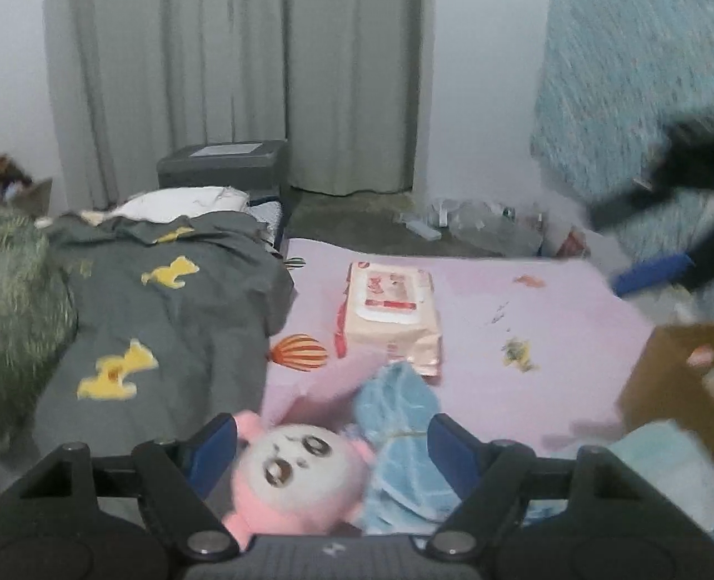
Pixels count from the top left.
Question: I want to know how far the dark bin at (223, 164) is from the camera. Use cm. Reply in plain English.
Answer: Along the camera's viewing axis, the dark bin at (223, 164) is 166.6 cm out.

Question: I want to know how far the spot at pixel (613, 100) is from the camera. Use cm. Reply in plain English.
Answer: Along the camera's viewing axis, the spot at pixel (613, 100) is 124.9 cm out.

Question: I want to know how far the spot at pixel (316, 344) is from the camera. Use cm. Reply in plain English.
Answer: Along the camera's viewing axis, the spot at pixel (316, 344) is 46.0 cm out.

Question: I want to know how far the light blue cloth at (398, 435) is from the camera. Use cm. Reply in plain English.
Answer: Along the camera's viewing axis, the light blue cloth at (398, 435) is 27.2 cm out.

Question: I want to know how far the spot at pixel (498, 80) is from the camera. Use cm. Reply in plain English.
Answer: Along the camera's viewing axis, the spot at pixel (498, 80) is 176.9 cm out.

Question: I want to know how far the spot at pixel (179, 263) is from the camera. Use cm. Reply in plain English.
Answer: Along the camera's viewing axis, the spot at pixel (179, 263) is 48.0 cm out.

